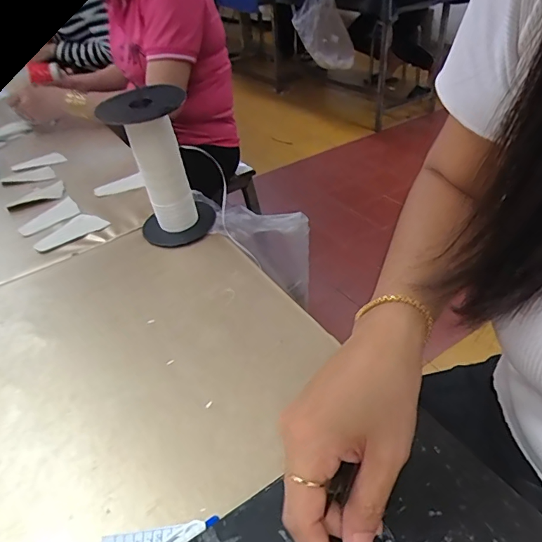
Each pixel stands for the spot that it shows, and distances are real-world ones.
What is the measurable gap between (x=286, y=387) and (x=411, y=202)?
0.190 metres

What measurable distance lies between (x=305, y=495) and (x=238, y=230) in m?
0.388

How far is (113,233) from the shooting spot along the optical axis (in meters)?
0.587

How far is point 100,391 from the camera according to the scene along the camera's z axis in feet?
1.283

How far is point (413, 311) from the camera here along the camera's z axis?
0.269 metres

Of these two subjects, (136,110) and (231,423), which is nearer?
(231,423)

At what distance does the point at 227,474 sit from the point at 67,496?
113 millimetres

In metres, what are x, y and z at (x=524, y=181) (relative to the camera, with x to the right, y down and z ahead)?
(0.098, -0.034, 0.171)

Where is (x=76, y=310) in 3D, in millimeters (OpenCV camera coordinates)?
(-207, 42, 474)

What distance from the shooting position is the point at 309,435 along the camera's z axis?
22.6 centimetres

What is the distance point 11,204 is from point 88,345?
36.3cm

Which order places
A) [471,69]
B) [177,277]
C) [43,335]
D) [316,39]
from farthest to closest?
[316,39], [177,277], [43,335], [471,69]

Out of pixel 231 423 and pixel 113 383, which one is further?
pixel 113 383

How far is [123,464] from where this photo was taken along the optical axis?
1.088 feet

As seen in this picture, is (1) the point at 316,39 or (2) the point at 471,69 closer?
(2) the point at 471,69

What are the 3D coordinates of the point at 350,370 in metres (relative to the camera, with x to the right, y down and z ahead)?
(0.044, 0.055, 0.245)

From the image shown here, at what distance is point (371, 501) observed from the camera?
23.0cm

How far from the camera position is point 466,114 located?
0.290 metres

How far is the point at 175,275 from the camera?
1.660 ft

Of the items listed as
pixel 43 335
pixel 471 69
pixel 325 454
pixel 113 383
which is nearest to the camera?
pixel 325 454

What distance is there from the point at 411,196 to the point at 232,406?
236mm

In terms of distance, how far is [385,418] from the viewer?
0.764 feet

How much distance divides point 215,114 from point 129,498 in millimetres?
900
